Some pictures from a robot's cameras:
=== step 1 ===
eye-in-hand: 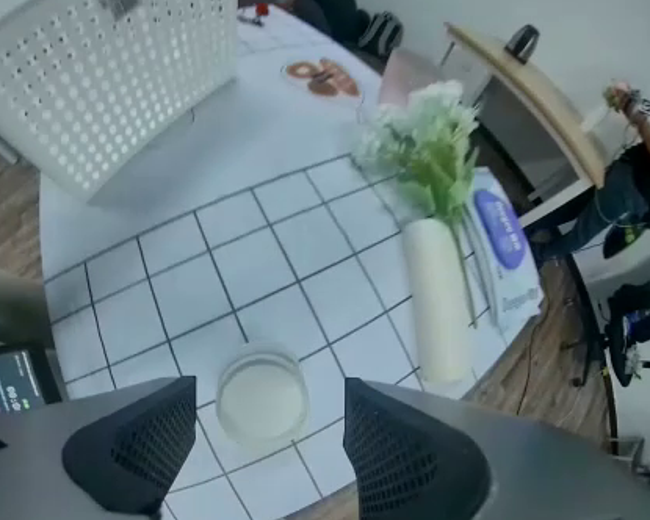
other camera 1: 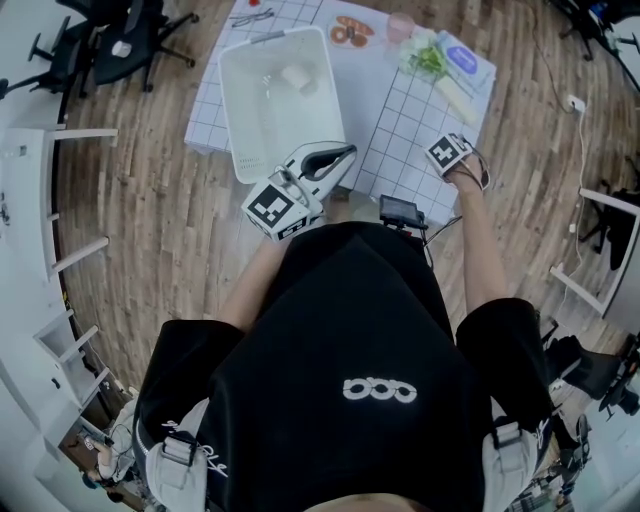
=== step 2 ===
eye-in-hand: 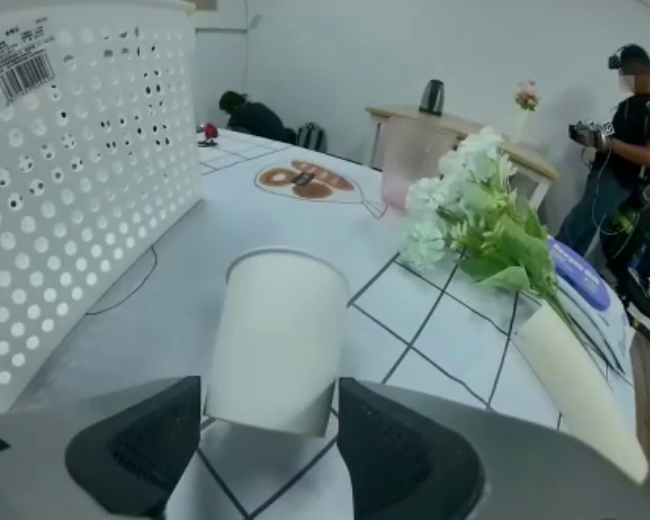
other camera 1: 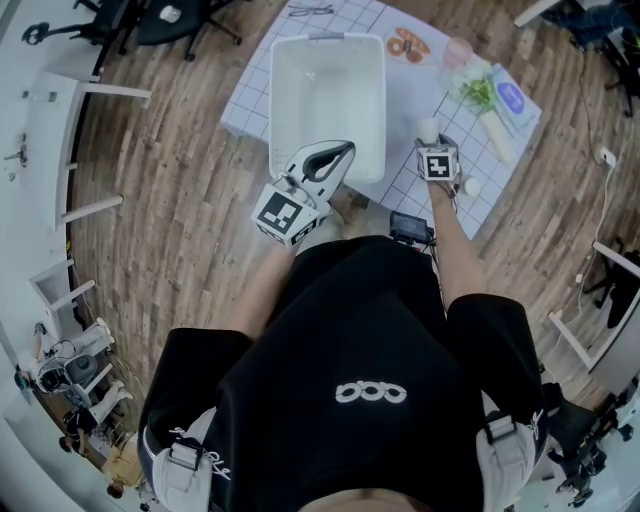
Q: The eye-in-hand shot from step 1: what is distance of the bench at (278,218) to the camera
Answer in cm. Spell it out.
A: Thirty centimetres
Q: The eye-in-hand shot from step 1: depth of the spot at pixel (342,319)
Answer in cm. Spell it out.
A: Twenty-nine centimetres
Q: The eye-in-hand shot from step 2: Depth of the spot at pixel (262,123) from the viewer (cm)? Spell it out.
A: One hundred ninety-nine centimetres
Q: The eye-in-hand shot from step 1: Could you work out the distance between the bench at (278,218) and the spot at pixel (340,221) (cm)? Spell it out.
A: Eight centimetres
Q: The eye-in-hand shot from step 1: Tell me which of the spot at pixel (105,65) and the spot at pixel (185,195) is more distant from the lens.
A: The spot at pixel (185,195)
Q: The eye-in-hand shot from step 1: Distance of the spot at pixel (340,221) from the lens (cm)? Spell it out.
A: Thirty-one centimetres
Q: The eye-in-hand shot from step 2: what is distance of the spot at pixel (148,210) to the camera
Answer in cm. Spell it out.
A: Eighteen centimetres
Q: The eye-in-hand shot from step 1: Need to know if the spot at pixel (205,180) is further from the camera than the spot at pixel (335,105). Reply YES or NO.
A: NO
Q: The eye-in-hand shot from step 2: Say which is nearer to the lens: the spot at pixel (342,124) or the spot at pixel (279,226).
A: The spot at pixel (279,226)
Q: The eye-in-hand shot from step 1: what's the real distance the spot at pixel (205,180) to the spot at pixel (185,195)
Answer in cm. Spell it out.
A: Three centimetres
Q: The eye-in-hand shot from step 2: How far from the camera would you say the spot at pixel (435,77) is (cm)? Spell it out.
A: One hundred sixty-eight centimetres
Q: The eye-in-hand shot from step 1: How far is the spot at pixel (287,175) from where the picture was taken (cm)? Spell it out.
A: Thirty-one centimetres
